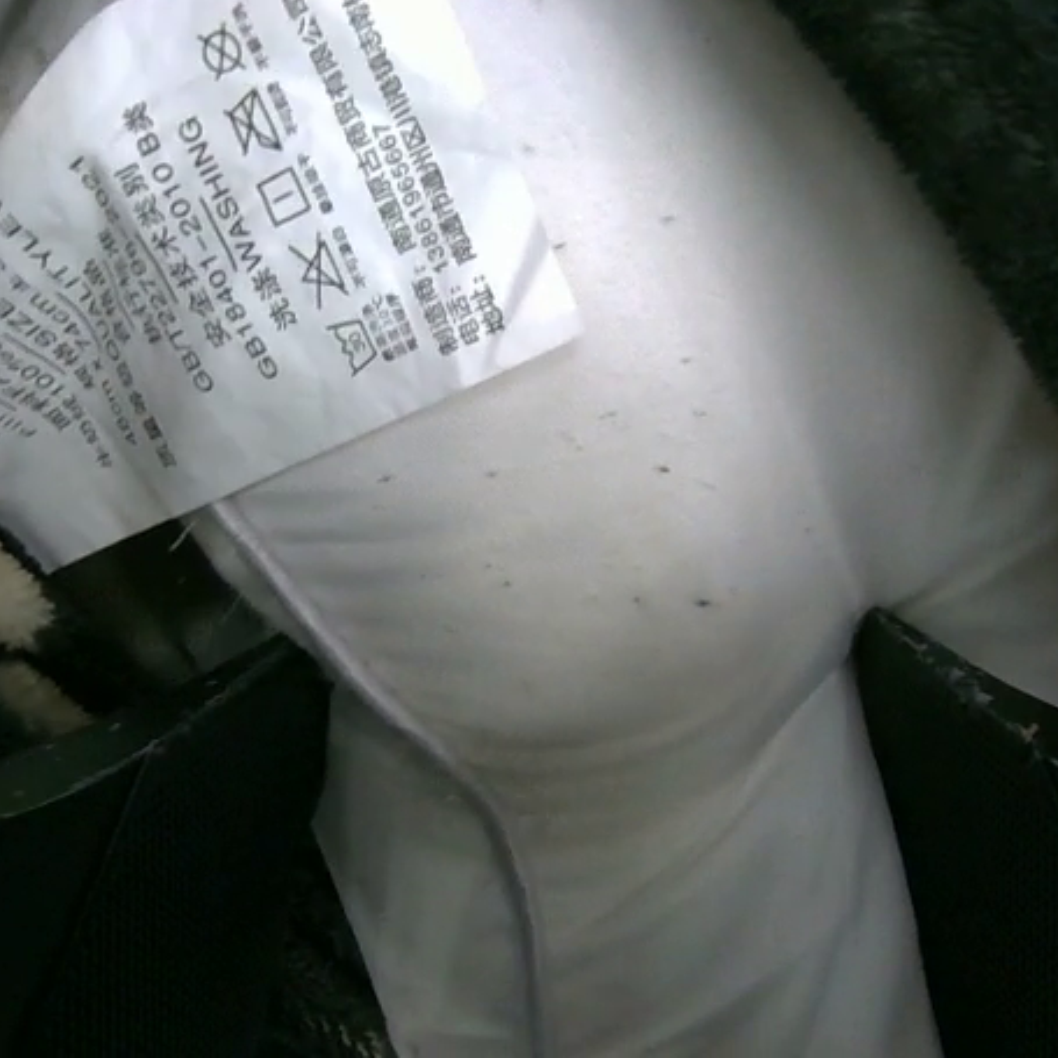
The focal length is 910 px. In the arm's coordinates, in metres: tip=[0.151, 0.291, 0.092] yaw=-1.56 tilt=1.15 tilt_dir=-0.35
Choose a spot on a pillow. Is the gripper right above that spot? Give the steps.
Pillow: pixel (670, 547)
Where the gripper would land: (600, 631)
Gap right in the image: about -0.014 m (measured parallel to the ground, though from here the point appears right of the landing spot)
Gap up in the image: about 0.010 m
Image right, in the arm's axes = (cos(yaw), sin(yaw)) = (cos(-1.56), sin(-1.56)) = (0.011, -1.000)
Image up, in the arm's axes = (-sin(yaw), cos(yaw)) = (1.000, 0.011)
Move = gap right * image right + gap up * image up = -0.014 * (0.011, -1.000) + 0.010 * (1.000, 0.011) = (0.010, 0.014) m
Goal = tip + move = (0.151, 0.291) + (0.010, 0.014) = (0.161, 0.305) m
Length of the move = sqrt(0.010^2 + 0.014^2) = 0.017 m
Lined up (within 0.02 m)? 0.017 < 0.02, so yes
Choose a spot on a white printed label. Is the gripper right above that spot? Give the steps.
White printed label: pixel (231, 247)
Where the gripper would land: (600, 631)
Gap right in the image: about -0.065 m
Gap up in the image: about 0.044 m
Image right, in the arm's axes = (cos(yaw), sin(yaw)) = (cos(-1.56), sin(-1.56)) = (0.011, -1.000)
Image up, in the arm's axes = (-sin(yaw), cos(yaw)) = (1.000, 0.011)
Move = gap right * image right + gap up * image up = -0.065 * (0.011, -1.000) + 0.044 * (1.000, 0.011) = (0.043, 0.065) m
Goal = tip + move = (0.151, 0.291) + (0.043, 0.065) = (0.194, 0.356) m
Length of the move = sqrt(0.043^2 + 0.065^2) = 0.078 m
Lined up (within 0.02 m)? 0.078 >= 0.02, so no
